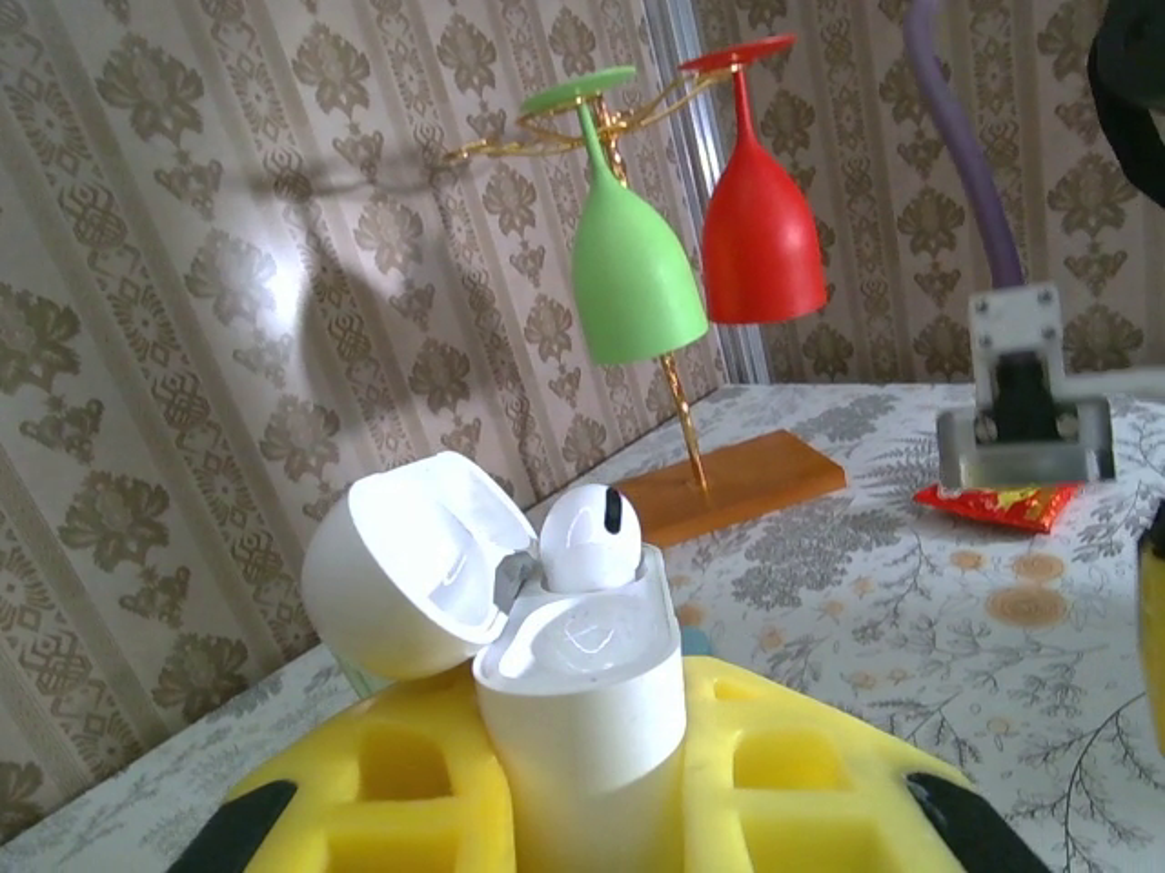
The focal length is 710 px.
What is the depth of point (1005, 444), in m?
0.182
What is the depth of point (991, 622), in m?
0.391
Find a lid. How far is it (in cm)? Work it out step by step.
Position in the image: (406, 570)
Edge pixels: (348, 491), (483, 646)
Apparent size = sqrt((483 - 348)^2 + (646 - 491)^2) = 206 px
True size: about 2.0 cm
Depth = focal length * true size / apparent size = 710 * 2.0 / 206 = 6.9 cm
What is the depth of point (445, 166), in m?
0.659
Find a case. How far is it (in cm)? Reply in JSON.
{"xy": [577, 710], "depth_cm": 6.2}
